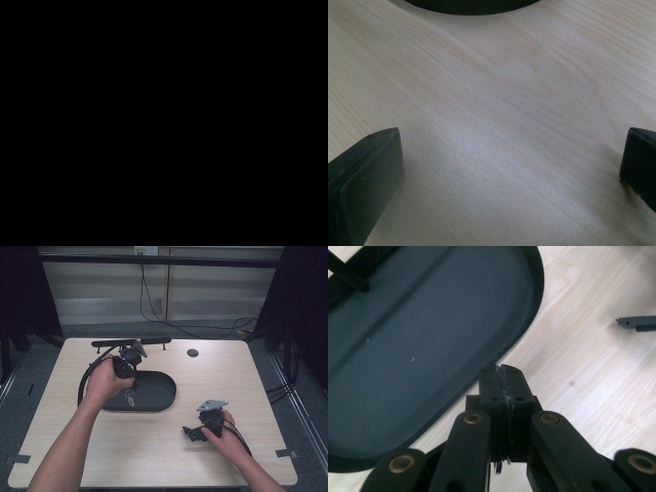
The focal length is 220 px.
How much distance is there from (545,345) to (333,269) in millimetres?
205

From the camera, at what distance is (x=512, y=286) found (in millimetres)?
238

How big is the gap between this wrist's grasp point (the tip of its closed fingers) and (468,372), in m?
0.12

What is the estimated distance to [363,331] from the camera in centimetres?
21.3

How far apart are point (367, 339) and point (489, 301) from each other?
0.426 ft

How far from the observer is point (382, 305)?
0.22m

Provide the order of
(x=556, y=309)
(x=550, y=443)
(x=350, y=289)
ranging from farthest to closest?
(x=556, y=309) > (x=350, y=289) > (x=550, y=443)

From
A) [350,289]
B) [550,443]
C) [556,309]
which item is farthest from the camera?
[556,309]

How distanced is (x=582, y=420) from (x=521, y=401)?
199 mm

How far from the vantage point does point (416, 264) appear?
0.22 m

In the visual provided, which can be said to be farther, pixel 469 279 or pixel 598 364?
pixel 598 364

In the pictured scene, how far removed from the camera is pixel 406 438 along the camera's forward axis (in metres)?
0.22

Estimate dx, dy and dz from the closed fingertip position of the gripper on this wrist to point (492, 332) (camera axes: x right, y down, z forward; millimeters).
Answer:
(-2, -46, 121)

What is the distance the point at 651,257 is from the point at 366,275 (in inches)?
12.28

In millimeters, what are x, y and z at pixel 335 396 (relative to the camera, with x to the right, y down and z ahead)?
(-156, 27, 211)

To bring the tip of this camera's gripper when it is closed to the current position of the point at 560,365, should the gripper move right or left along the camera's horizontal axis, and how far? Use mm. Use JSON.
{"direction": "right", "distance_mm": 72}

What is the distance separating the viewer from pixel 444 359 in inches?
8.95

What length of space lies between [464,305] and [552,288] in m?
0.10

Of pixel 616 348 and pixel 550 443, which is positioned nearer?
pixel 550 443

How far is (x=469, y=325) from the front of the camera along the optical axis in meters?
0.23

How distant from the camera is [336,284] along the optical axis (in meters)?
0.19

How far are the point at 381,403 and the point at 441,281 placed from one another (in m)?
0.14

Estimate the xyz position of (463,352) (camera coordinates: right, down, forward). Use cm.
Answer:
(-3.0, -1.8, 23.0)

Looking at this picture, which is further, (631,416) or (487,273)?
(631,416)

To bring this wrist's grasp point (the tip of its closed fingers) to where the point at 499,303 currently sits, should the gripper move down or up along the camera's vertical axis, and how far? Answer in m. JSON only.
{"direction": "up", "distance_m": 0.076}

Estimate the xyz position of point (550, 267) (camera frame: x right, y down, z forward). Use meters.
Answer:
(0.064, -0.110, 0.245)

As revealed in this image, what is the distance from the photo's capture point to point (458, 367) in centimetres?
23.0
